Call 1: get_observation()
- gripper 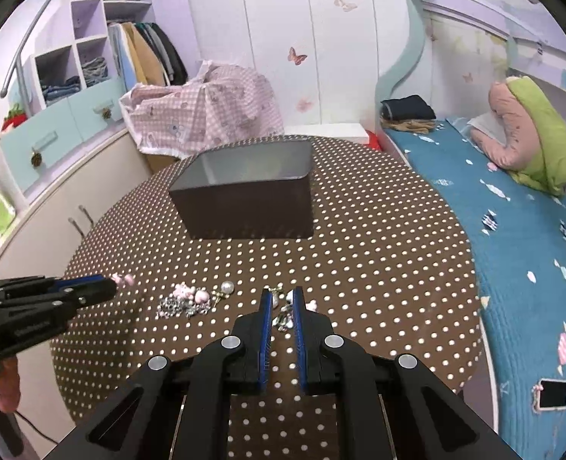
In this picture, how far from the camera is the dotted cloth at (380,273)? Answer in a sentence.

That's 188 millimetres.

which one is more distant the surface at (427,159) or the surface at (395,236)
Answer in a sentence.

The surface at (427,159) is more distant.

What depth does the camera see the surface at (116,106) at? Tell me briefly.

Somewhere near 825 millimetres.

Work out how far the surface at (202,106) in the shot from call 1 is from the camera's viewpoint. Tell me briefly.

About 784 millimetres from the camera.

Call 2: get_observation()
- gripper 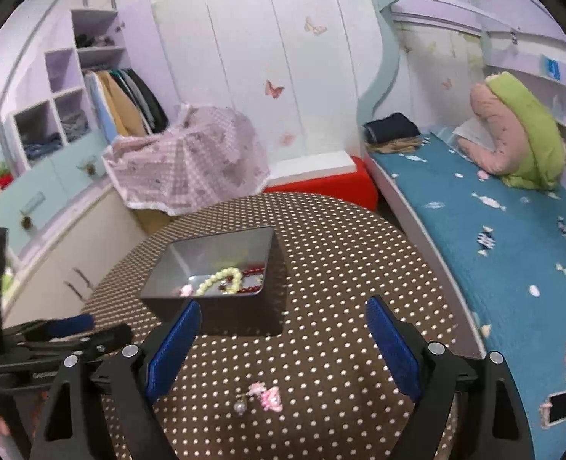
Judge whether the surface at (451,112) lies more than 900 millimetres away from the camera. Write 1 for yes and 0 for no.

1

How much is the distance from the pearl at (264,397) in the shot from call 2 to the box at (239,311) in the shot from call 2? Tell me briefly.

79 millimetres or so.

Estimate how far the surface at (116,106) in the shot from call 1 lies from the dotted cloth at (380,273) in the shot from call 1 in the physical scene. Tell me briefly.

Around 1283 millimetres.

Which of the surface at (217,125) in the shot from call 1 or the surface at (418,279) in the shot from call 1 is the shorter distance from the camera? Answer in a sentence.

The surface at (418,279) in the shot from call 1 is the nearer one.

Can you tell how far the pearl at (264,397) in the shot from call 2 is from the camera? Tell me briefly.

Depth: 159 millimetres.

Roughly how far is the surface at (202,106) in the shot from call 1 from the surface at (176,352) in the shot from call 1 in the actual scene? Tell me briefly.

Approximately 876 millimetres.

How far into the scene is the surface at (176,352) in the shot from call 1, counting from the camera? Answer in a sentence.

It's roughly 158 millimetres from the lens.

